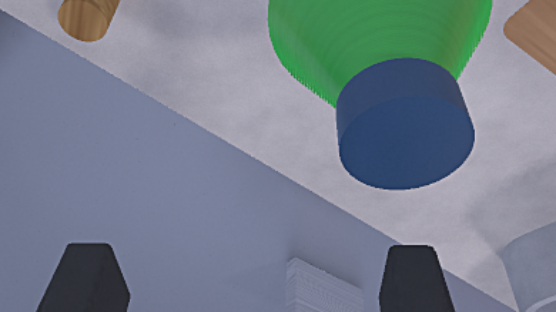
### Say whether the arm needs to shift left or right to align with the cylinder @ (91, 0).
Left

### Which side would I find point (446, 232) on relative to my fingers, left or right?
Right

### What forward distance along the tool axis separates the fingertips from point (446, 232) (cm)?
19.3 centimetres

